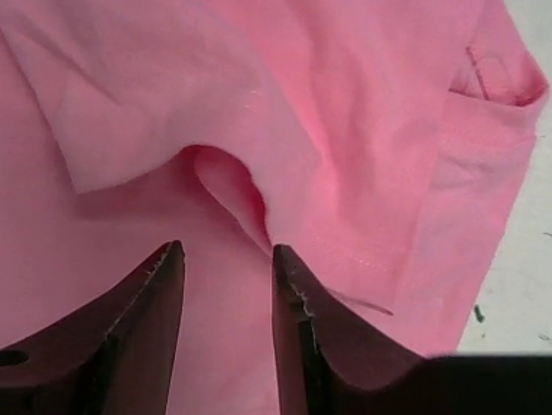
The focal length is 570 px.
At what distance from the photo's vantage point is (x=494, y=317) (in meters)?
0.242

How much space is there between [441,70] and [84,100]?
5.05 inches

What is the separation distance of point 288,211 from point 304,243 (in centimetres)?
2.6

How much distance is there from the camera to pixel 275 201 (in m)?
0.174

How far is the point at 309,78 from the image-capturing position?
20.7cm

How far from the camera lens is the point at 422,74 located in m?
0.210

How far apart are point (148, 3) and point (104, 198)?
67 millimetres

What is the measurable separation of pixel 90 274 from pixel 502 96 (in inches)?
6.68

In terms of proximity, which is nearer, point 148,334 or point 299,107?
point 148,334

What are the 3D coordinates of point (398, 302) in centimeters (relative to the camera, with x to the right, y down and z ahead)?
(4.8, 3.8, 22.9)

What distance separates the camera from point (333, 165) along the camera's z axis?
0.213 metres

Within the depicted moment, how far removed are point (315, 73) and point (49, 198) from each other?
0.342 ft

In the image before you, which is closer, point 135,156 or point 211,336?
point 135,156

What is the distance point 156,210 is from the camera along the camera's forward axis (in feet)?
0.656

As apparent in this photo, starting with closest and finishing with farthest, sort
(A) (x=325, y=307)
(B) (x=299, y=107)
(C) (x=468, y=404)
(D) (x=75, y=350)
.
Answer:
(C) (x=468, y=404) → (D) (x=75, y=350) → (A) (x=325, y=307) → (B) (x=299, y=107)

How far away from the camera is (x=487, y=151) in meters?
0.227

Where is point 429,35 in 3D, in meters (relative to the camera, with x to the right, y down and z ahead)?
(0.056, -0.063, 0.207)

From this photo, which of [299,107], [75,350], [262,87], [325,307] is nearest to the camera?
[75,350]

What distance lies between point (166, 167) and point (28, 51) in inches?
2.34

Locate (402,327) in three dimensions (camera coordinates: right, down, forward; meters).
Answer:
(0.051, 0.048, 0.232)

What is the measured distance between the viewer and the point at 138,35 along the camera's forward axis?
17.5 centimetres

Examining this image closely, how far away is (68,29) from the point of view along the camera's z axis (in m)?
0.180
